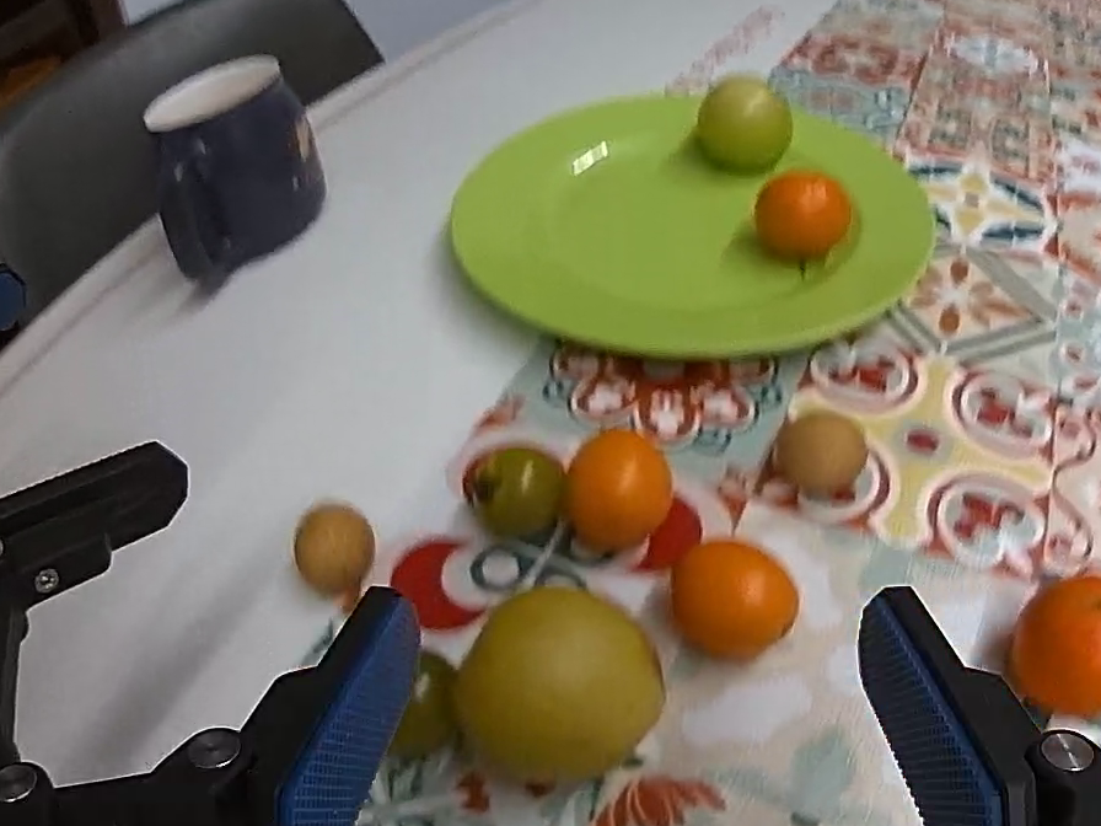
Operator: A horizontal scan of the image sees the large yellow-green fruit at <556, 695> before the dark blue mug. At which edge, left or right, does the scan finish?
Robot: left
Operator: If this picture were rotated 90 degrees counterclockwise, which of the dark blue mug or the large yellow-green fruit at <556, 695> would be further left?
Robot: the dark blue mug
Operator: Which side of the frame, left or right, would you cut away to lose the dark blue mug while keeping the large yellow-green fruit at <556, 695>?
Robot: left
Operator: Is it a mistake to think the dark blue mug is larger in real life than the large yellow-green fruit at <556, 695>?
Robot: no
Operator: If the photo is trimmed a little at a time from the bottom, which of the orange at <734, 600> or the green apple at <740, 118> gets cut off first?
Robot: the orange
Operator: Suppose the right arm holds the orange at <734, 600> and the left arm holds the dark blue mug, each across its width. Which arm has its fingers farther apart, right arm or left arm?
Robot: left arm
